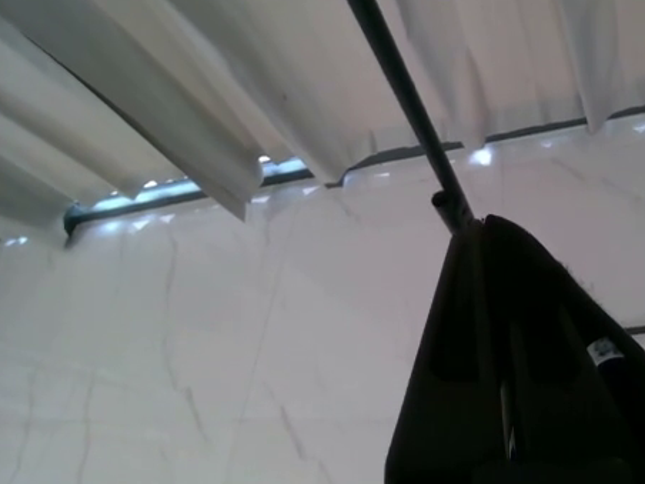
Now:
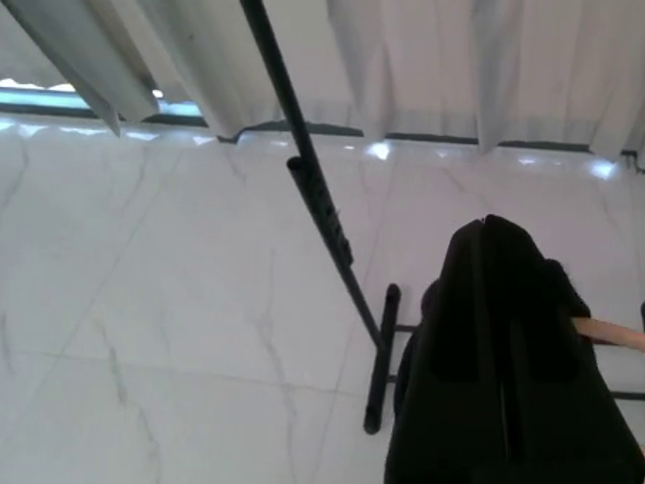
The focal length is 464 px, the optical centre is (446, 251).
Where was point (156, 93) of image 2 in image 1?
[262, 159]
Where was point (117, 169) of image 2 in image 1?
[246, 236]
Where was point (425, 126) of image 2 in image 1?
[524, 119]
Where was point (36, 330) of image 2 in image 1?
[216, 399]
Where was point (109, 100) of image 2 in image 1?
[227, 176]
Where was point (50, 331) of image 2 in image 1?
[227, 399]
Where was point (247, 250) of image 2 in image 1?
[379, 288]
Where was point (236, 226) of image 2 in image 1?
[362, 266]
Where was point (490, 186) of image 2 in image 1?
[610, 165]
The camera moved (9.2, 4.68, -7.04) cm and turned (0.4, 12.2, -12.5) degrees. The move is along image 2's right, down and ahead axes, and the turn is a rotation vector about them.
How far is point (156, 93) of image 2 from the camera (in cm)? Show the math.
Same point in image 1: (262, 159)
Lens distortion: small
Corrected for the turn = (262, 159) rotated by (-0.4, -12.2, 12.5) degrees = (165, 99)
Disparity in x = 165 - 156 = 9 px, too small to triangulate
Depth by eye ≈ 167.1 cm
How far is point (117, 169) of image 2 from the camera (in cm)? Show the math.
Same point in image 1: (246, 236)
Lens distortion: small
Corrected for the turn = (246, 236) rotated by (-0.4, -12.2, 12.5) degrees = (125, 178)
Disparity in y = 178 - 169 = 9 px, too small to triangulate
Depth by eye ≈ 163.3 cm
